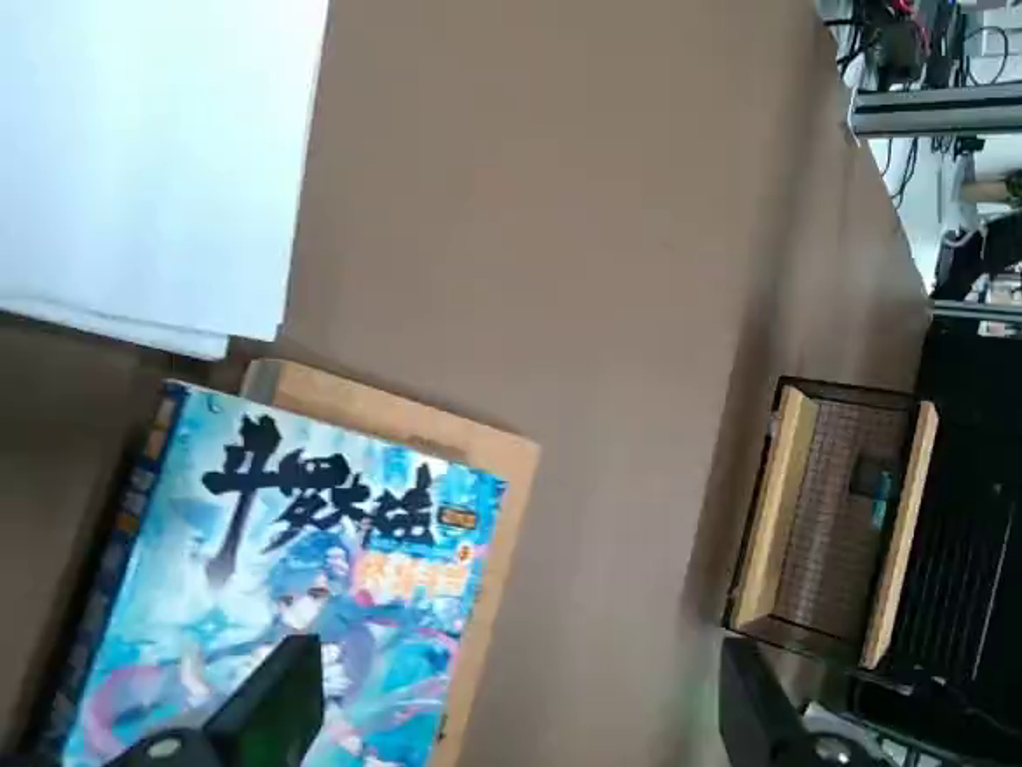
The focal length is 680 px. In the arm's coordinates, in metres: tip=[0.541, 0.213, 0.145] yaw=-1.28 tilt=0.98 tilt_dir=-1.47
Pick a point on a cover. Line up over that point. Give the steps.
Cover: at (286, 576)
Going straight down, the gripper lands at: (262, 534)
Offset right in the image ≈ 0.006 m
Offset up in the image ≈ -0.018 m
Image right, in the arm's axes = (cos(yaw), sin(yaw)) = (cos(-1.28), sin(-1.28)) = (0.287, -0.958)
Image up, in the arm's axes = (-sin(yaw), cos(yaw)) = (0.958, 0.287)
Move = offset right × image right + offset up × image up = 0.006 × (0.287, -0.958) + (-0.018) × (0.958, 0.287) = (-0.016, -0.011) m
Target = tip + move = (0.541, 0.213) + (-0.016, -0.011) = (0.525, 0.202) m
Length of the move = √((-0.016)² + (-0.011)²) = 0.019 m
Lined up to begin with (within 0.02 m)? 0.019 < 0.02, so yes
